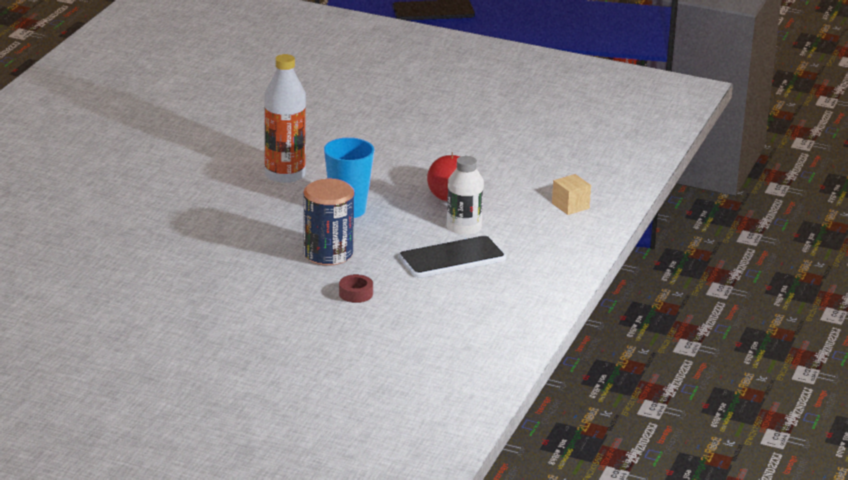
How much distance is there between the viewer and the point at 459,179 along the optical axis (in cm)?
354.0

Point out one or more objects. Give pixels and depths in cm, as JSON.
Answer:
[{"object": "bottle", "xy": [465, 197], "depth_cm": 354.5}, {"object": "block", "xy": [571, 194], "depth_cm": 362.2}]

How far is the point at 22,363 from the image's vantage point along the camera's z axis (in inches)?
127.26

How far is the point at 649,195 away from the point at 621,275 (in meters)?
1.070

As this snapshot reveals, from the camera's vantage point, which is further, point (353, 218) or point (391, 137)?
point (391, 137)

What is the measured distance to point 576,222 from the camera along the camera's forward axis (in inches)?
142.50

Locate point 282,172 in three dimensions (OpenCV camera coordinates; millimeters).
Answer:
(-221, -105, 3694)

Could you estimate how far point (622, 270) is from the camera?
4778 millimetres

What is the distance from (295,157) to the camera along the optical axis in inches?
145.14

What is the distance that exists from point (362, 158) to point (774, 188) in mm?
1763

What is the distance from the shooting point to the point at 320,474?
3.028 m

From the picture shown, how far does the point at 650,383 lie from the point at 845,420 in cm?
36.5

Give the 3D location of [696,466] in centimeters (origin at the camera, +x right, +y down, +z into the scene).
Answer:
(48.2, 40.1, 419.1)

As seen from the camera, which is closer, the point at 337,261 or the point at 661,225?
the point at 337,261

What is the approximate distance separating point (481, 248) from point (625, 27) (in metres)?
1.353

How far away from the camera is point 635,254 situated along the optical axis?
4836 mm

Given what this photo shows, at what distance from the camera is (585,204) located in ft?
11.971

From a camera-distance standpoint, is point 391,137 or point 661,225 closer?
point 391,137
